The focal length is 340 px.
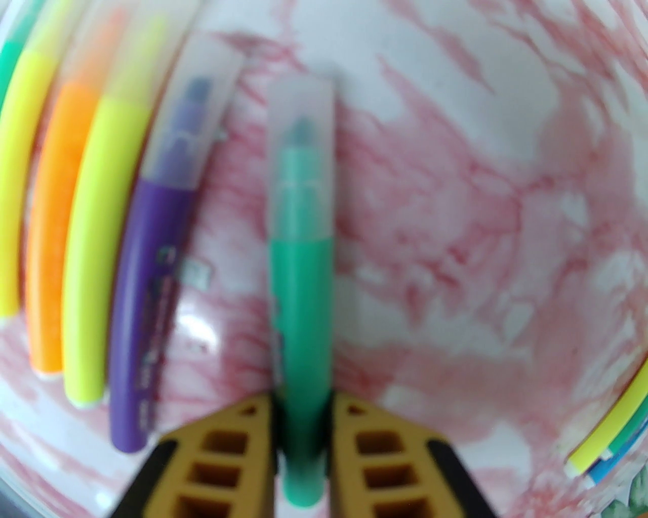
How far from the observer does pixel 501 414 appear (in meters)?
0.096

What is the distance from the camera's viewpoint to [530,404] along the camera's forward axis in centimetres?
9.5

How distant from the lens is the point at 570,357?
9.1cm

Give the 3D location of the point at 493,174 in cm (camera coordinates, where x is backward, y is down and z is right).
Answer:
(-8.0, -1.9, 5.2)

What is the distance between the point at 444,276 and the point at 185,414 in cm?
9.2

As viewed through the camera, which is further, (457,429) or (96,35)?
(457,429)

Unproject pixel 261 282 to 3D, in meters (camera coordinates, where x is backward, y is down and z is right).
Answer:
(-0.087, 0.010, -0.011)

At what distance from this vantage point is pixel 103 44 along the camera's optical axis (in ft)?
0.243

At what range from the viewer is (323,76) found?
0.252 feet

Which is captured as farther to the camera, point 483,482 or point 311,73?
point 483,482

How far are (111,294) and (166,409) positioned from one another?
0.147 ft

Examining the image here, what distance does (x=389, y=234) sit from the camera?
0.084m

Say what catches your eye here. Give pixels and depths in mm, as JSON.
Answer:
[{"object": "purple pen", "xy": [152, 284], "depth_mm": 76}, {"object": "green pen", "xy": [301, 313], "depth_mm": 74}]

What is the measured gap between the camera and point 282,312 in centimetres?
7.5

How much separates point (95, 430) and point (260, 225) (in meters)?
0.113

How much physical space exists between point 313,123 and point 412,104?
30mm

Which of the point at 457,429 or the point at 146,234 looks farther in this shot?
the point at 457,429

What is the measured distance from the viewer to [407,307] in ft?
0.288
